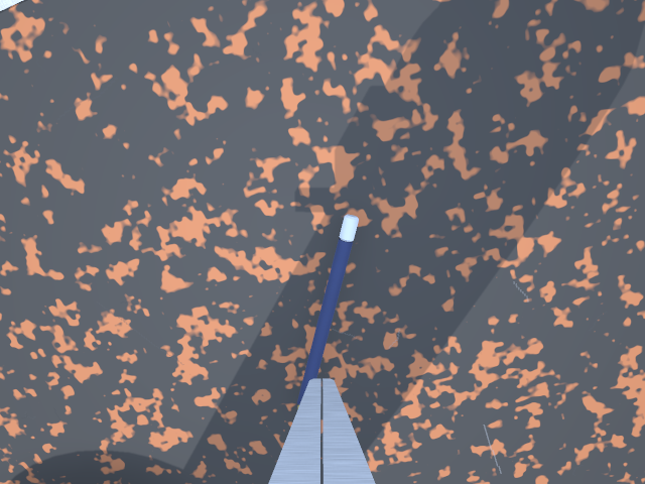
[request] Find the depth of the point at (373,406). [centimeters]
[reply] about 19.7 centimeters
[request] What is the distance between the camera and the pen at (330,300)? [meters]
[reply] about 0.173 meters
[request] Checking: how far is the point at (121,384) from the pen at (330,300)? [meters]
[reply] about 0.133 meters
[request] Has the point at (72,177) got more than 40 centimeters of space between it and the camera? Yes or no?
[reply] no
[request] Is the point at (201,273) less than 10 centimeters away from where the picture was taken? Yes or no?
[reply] no
